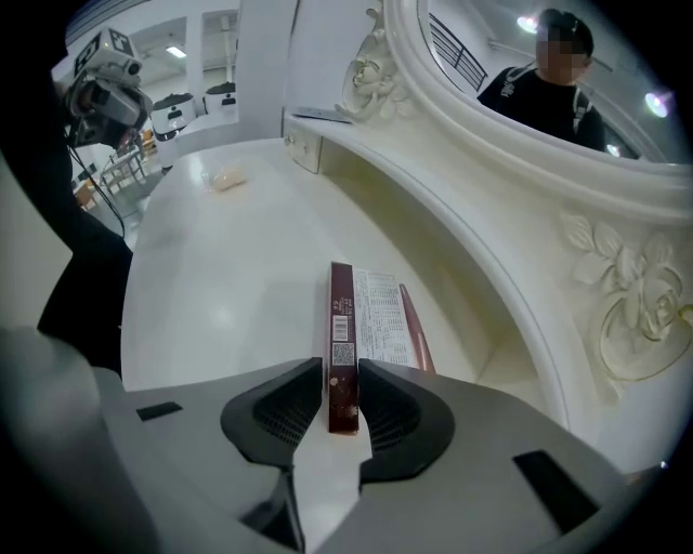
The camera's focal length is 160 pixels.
[request] How far from the camera would you say the white printed label at (377, 315) is in centimetres? If it isn't there, say 'absent'.
[reply] 13.6 cm
[request] Give me the depth of the point at (386, 261). I need it in centimetres.
[reply] 18.6 cm
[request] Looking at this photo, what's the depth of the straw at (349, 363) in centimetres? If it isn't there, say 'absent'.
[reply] absent
